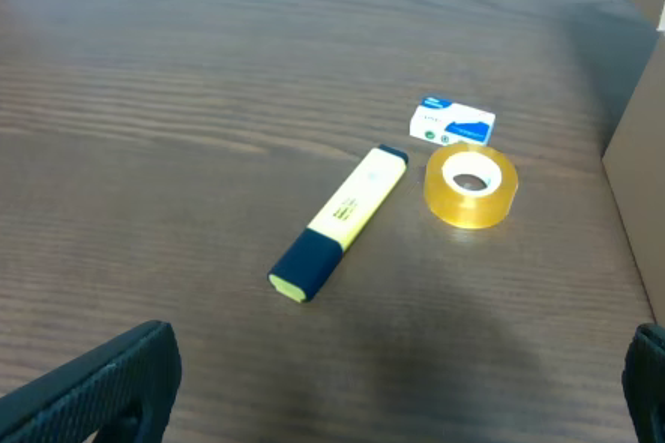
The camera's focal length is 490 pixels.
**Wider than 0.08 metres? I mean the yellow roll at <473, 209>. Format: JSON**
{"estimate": false}

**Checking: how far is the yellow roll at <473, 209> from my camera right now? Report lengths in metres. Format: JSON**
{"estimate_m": 0.282}

